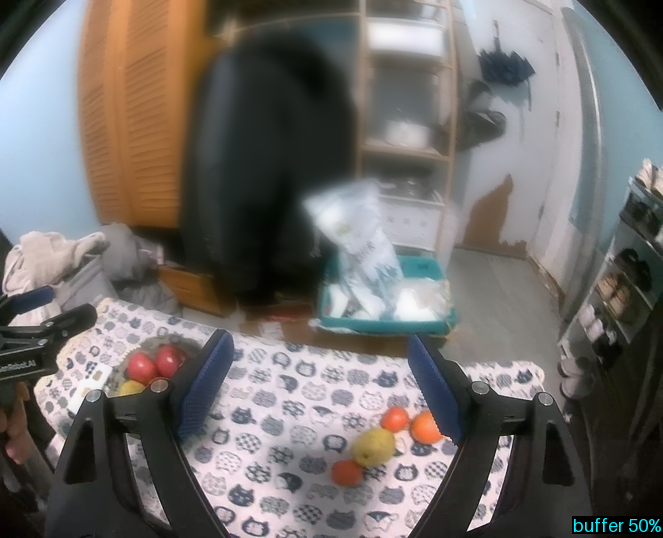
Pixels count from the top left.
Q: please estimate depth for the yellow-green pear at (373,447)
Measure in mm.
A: Roughly 280 mm from the viewpoint.
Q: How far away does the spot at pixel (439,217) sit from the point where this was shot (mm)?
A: Estimated at 725 mm.
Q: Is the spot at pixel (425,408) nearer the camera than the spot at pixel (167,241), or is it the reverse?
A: The spot at pixel (425,408) is the nearer one.
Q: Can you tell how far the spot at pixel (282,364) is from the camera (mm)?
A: The camera is 446 mm from the spot at pixel (282,364).
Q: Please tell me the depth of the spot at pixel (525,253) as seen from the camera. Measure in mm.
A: Roughly 1446 mm.
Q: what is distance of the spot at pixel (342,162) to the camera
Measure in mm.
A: Approximately 717 mm.
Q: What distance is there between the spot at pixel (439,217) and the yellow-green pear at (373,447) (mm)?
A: Roughly 669 mm.
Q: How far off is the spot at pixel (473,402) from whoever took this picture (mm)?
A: The camera is 64 mm from the spot at pixel (473,402).
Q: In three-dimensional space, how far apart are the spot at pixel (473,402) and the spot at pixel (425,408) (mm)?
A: 400 mm or so.
